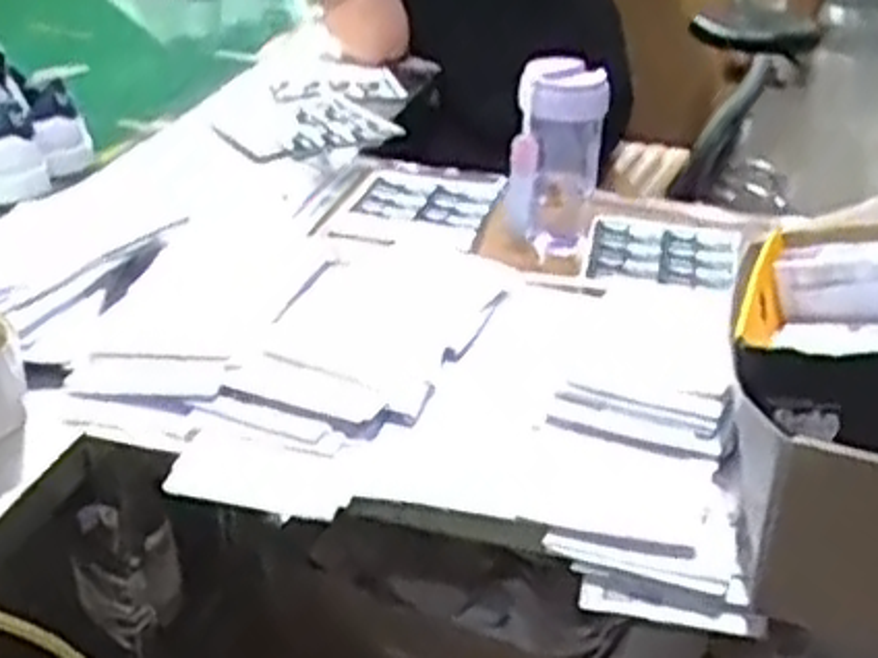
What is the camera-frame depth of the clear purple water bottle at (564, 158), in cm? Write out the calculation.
Edge pixels: (566, 57), (541, 260)
Physical size across the line of sight ≈ 19.6 cm
Size in the image = √((566 - 541)² + (260 - 57)²) = 205 px
Focal length ≈ 1200 px
Distance from the camera = focal length · physical size / size in the image = 1200 · 19.6 / 205 = 114.7 cm
